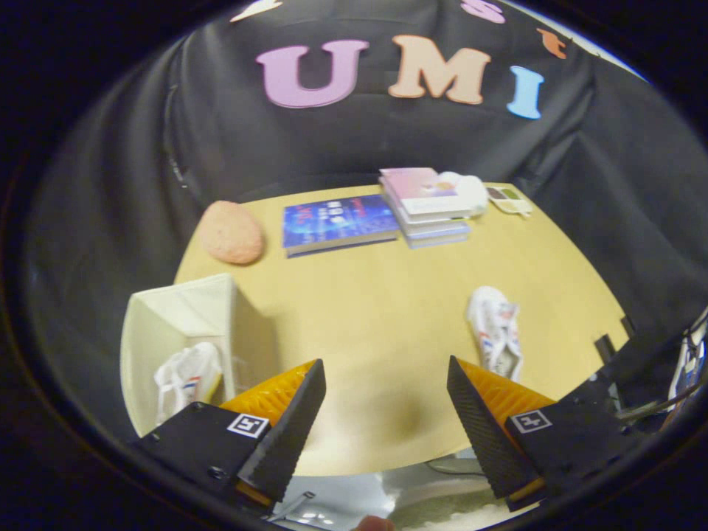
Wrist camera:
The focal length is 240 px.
(1) How much further from the camera does the spot at pixel <582, 194> appear to be than the spot at pixel <509, 254>? Roughly is fine.
Solution: 17cm
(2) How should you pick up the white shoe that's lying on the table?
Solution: Close the fingers gently across its narrow sides and lift it straight up, so it doesn't get squashed.
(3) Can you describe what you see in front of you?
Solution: I see a pale wooden table with a white shoe, a pale open box holding another shoe, a rounded pinkish object and some books on it. Dark fabric hangs behind the table, with colourful letters fixed to it. My two gripper fingers, with orange parts, reach in from the bottom of the view.
(4) Estimate depth: the point at <336, 223>. Roughly is fine.
Solution: 56cm
